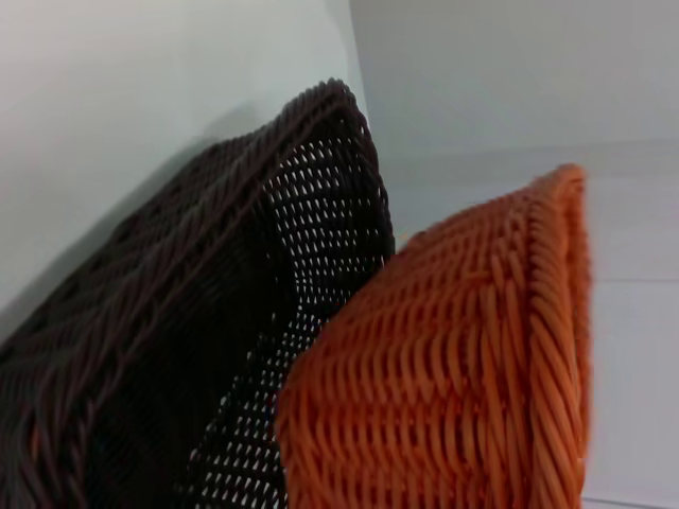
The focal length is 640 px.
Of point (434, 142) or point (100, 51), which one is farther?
point (434, 142)

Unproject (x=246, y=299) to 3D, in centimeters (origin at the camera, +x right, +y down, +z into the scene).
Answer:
(-6.7, 2.9, 43.0)

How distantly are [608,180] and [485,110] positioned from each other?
22.7cm

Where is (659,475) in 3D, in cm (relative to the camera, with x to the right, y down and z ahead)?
(28.4, 20.0, 58.9)

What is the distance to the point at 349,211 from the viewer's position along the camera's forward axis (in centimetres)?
42.6

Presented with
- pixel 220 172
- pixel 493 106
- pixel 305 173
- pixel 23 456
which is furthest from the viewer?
pixel 493 106

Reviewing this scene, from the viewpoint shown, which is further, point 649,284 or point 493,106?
point 493,106

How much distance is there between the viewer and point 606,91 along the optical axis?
0.999 m

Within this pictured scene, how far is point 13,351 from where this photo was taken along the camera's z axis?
24.8cm

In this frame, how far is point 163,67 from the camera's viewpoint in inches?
14.22

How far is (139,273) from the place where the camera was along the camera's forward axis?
0.716 feet

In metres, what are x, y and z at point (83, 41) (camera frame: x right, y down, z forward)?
(-0.125, -0.101, 0.307)

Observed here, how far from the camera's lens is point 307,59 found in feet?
1.739

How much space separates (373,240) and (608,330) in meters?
0.442

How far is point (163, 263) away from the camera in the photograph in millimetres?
227

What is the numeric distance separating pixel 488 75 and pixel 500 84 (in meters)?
0.025

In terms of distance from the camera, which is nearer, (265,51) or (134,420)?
(134,420)

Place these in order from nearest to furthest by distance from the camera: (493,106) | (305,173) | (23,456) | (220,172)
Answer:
(23,456) → (220,172) → (305,173) → (493,106)

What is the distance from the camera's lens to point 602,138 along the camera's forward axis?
105.8 cm

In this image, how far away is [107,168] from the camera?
322 mm

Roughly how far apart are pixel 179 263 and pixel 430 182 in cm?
94.7

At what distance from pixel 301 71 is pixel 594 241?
0.563m

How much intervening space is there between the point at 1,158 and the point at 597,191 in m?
0.926
